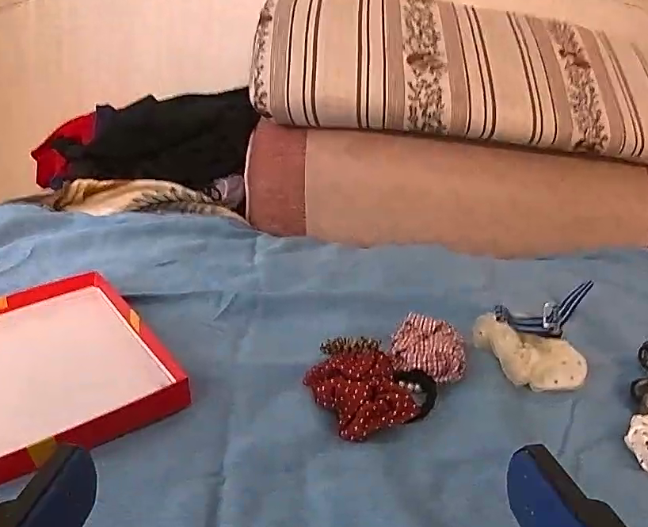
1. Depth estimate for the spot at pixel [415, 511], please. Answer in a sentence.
From the lens, the spot at pixel [415, 511] is about 0.317 m away.
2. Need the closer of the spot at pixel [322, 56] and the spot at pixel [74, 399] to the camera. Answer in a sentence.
Of the two, the spot at pixel [322, 56] and the spot at pixel [74, 399], the one nearest the camera is the spot at pixel [74, 399].
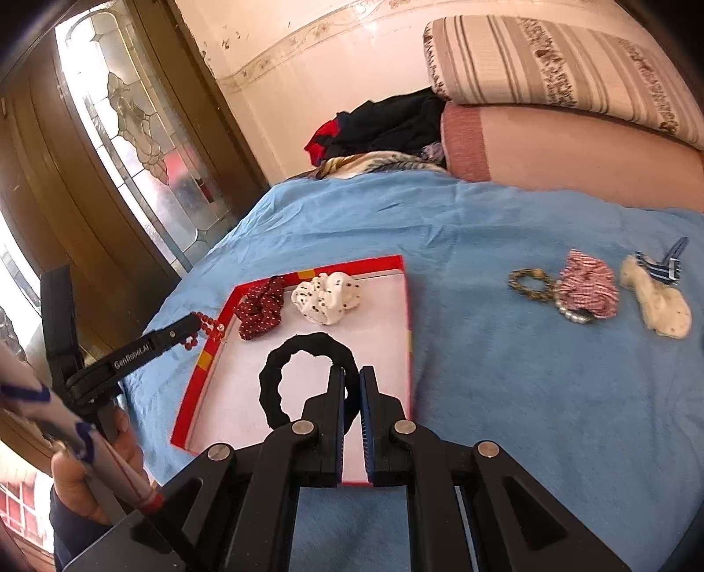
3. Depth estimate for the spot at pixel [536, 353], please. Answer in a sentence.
From the lens, the spot at pixel [536, 353] is about 0.214 m away.
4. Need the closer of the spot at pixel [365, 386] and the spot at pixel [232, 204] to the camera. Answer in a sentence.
Of the two, the spot at pixel [365, 386] and the spot at pixel [232, 204], the one nearest the camera is the spot at pixel [365, 386].
